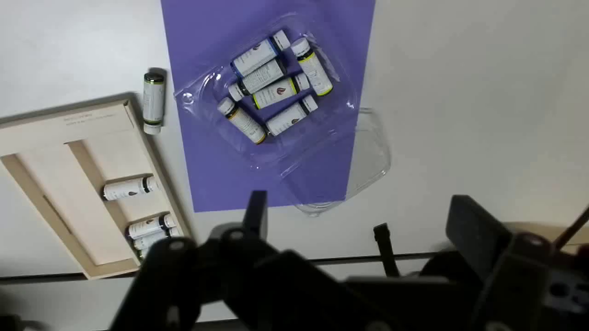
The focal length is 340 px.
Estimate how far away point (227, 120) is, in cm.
48.0
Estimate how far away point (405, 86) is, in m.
0.493
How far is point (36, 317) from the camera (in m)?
0.638
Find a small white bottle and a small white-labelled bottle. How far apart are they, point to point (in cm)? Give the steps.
Small white bottle: pixel (125, 189), depth ~ 49.2 cm
Small white-labelled bottle: pixel (285, 88), depth ~ 44.2 cm
Gap across the image ~ 27.0 cm
Depth gap = 49.2 - 44.2 = 5.0 cm
Straight-line distance = sqrt(gap across the image**2 + depth gap**2) = sqrt(27.0**2 + 5.0**2) = 27.5 cm
